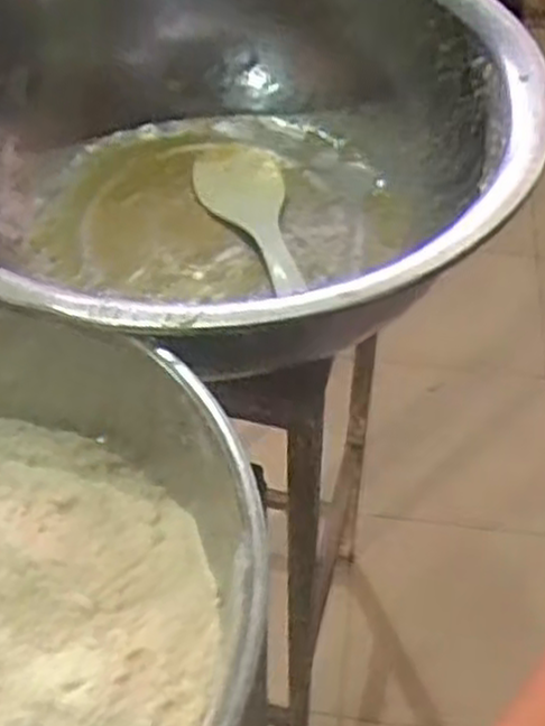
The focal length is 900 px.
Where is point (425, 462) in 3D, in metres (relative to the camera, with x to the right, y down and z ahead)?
(0.235, 0.152, 1.384)

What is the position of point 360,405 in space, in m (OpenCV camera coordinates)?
(0.099, 0.047, 1.010)

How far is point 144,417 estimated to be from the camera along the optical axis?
0.435 meters

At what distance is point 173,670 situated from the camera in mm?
353

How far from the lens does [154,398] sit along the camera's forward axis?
16.68 inches

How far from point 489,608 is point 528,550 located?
0.330 feet

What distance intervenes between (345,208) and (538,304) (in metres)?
0.961

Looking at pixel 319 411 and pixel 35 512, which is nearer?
pixel 35 512

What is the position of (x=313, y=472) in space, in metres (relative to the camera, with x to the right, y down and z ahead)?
(0.027, 0.072, 0.595)

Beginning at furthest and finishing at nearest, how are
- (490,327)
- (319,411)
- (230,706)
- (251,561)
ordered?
(490,327)
(319,411)
(251,561)
(230,706)

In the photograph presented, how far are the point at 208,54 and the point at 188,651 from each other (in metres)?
0.473

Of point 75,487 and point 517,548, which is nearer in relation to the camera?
point 75,487

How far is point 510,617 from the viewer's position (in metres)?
1.271

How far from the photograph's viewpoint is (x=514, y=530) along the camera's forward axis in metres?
1.308

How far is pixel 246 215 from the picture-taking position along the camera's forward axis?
626mm

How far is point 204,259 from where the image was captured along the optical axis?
1.997ft

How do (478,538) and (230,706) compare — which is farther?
(478,538)

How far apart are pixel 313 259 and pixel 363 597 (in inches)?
28.67

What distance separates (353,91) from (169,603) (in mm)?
432

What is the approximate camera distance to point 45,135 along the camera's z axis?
0.656 m

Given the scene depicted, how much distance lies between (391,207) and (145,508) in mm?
302

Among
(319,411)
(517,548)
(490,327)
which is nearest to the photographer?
(319,411)

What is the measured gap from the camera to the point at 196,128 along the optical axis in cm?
68.4
